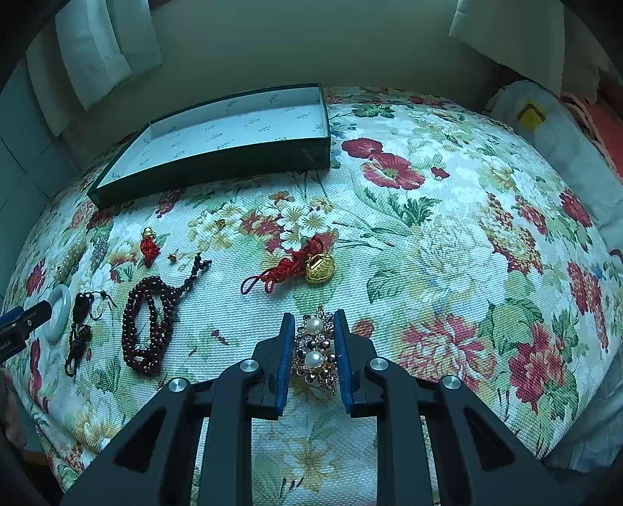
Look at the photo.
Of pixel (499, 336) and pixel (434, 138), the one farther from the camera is pixel (434, 138).
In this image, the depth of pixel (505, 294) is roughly 5.4 inches.
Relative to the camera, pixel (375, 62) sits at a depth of 17.0 inches.
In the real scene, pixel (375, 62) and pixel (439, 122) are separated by 12.5 inches, point to point.
